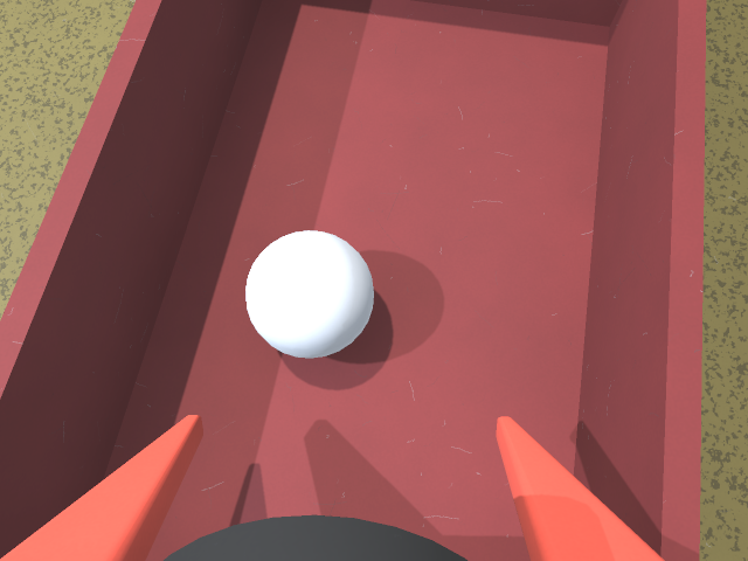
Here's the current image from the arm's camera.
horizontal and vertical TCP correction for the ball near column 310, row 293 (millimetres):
left: 11, then up: 30
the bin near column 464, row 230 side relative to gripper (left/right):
right
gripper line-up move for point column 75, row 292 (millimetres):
left: 72, then up: 34
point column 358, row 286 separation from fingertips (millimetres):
40
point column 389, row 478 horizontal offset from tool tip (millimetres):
right: 11
